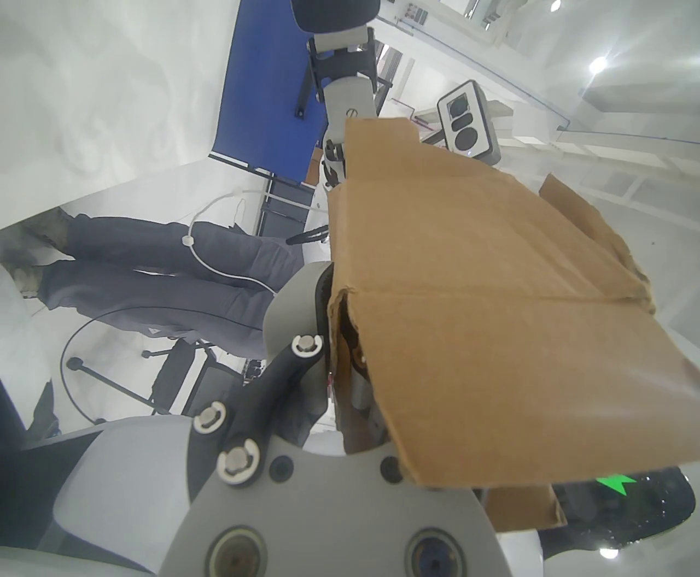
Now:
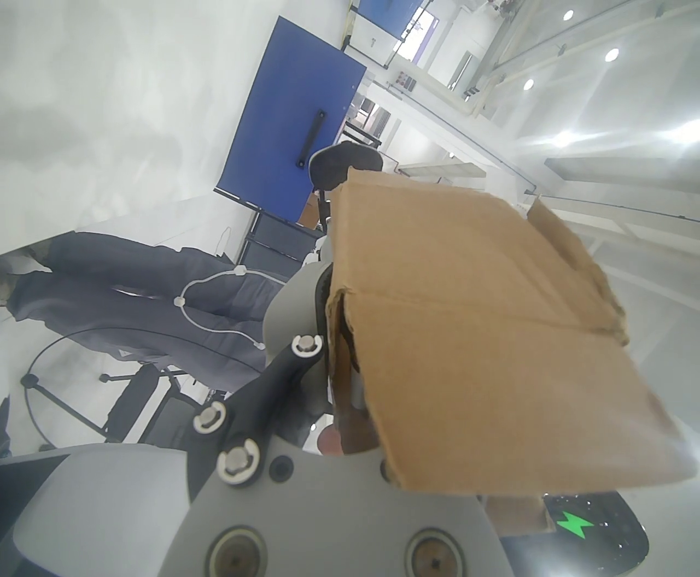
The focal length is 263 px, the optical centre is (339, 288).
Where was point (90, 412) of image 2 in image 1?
[136, 387]
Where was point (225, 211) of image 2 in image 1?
[238, 181]
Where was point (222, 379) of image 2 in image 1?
[248, 349]
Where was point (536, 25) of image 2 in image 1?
out of view
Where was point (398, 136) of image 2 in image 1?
[412, 78]
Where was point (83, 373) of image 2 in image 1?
[125, 351]
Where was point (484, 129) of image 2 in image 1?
[508, 60]
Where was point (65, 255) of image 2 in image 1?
[83, 242]
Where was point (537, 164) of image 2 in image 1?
[570, 96]
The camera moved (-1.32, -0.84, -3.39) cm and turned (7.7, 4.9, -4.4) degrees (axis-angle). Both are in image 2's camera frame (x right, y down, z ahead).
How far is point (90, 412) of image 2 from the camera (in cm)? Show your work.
Match in image 1: (136, 387)
Lens distortion: too large to triangulate
Depth ≈ 166.9 cm
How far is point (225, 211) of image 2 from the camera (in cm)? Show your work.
Match in image 1: (238, 181)
Lens distortion: small
Without the rotation = (238, 181) rotated by (-7.7, -4.9, 4.4) degrees = (224, 209)
Shift in y = 209 - 211 = -2 px, too small to triangulate
Depth ≈ 311.0 cm
